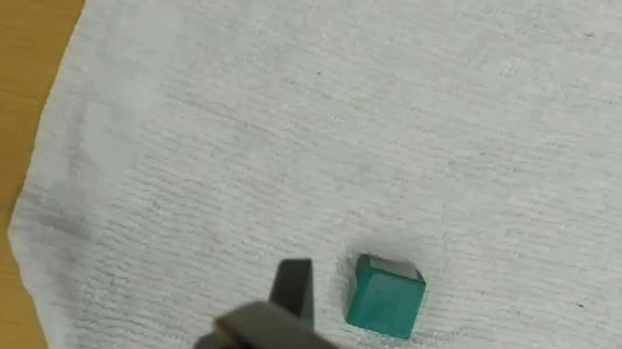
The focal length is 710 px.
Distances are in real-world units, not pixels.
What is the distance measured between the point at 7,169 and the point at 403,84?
20.7 centimetres

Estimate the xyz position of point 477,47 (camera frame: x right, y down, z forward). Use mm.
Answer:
(86, -66, 361)

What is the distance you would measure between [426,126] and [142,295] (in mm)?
175

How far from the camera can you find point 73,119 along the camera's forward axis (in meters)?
0.368

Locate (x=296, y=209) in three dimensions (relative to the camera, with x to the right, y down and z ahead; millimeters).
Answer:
(-7, 18, 377)

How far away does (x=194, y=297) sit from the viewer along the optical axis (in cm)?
38.4

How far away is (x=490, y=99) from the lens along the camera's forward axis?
1.201 ft

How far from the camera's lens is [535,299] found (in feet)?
1.265

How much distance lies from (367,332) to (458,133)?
12.0cm

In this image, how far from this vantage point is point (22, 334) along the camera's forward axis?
15.36 inches

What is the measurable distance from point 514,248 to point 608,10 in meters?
0.136

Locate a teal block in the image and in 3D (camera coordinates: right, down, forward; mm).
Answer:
[384, 300], at (38, 65, 359)

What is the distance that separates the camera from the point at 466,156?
1.217 ft

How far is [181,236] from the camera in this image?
0.378 m

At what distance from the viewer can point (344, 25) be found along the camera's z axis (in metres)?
0.360
